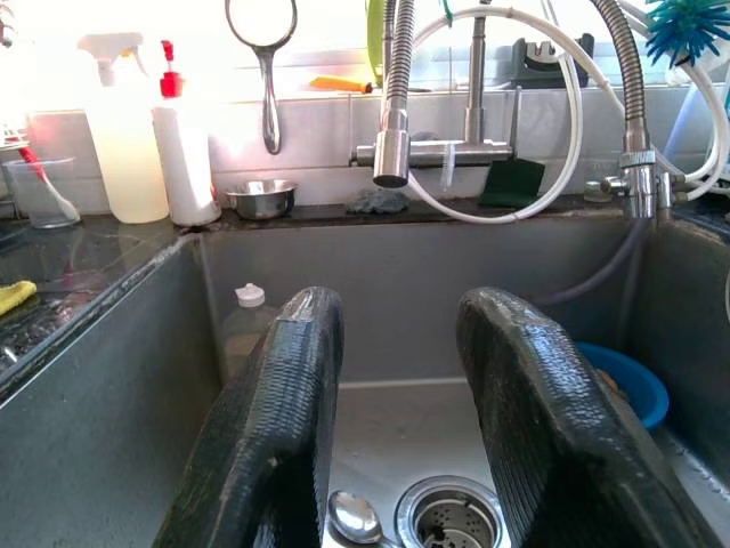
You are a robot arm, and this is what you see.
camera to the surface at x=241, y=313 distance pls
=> About 0.501 metres.
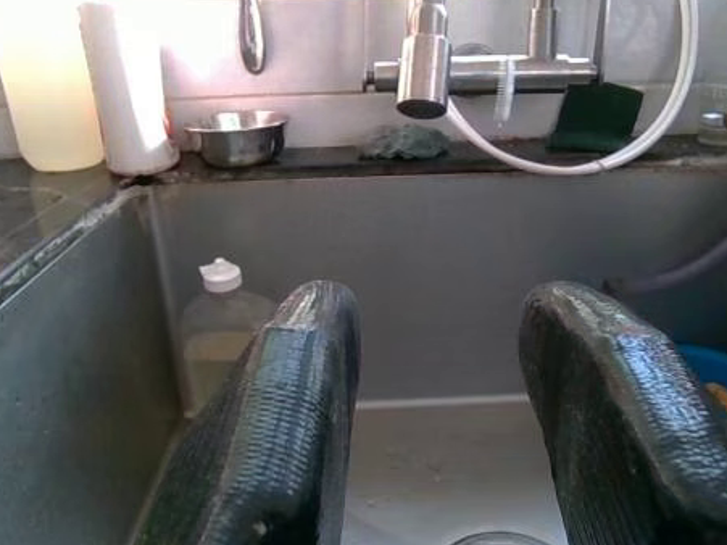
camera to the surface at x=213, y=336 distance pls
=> About 0.506 metres.
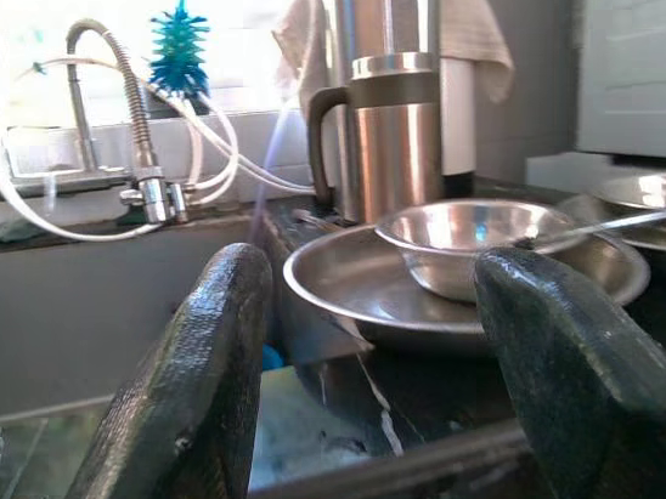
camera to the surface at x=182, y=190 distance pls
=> About 0.466 metres.
